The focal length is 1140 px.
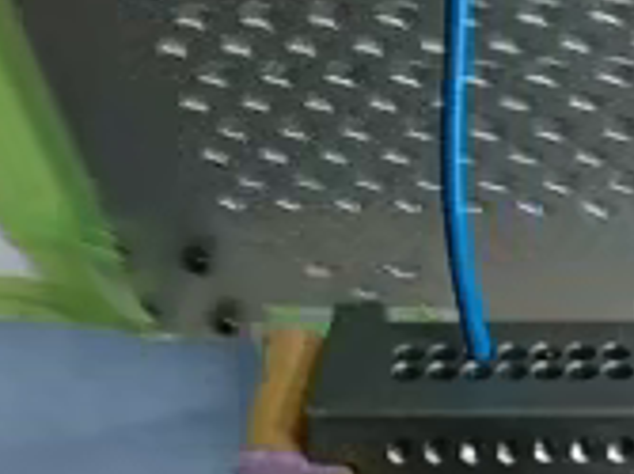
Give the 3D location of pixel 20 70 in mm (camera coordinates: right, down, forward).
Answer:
(-89, -51, 368)

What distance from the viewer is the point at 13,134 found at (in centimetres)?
38.8

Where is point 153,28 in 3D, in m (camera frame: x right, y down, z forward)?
(-0.047, -0.061, 0.342)

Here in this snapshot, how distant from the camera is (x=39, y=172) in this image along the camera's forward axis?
0.397m

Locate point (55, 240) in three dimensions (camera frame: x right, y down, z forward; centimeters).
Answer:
(-9.0, 0.1, 41.9)

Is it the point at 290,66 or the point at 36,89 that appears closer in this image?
the point at 290,66

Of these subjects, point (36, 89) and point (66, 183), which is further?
point (66, 183)

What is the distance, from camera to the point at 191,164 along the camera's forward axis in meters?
0.375

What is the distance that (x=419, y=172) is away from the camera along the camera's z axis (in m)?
0.353

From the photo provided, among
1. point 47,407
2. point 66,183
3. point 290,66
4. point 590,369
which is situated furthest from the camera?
point 47,407

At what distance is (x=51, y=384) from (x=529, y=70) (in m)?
0.268

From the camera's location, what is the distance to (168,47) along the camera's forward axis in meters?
0.345

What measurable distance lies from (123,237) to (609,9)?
189 millimetres

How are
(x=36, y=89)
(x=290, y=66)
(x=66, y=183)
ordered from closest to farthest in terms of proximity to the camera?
(x=290, y=66), (x=36, y=89), (x=66, y=183)

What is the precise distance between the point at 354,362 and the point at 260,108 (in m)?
0.242

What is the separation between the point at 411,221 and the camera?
1.208 feet

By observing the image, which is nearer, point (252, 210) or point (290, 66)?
point (290, 66)

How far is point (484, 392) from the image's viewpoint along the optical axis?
0.360ft

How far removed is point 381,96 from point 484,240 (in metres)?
0.062

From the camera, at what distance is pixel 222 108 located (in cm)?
35.6

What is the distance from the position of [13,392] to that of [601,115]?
0.960 feet

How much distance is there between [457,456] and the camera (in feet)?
0.356
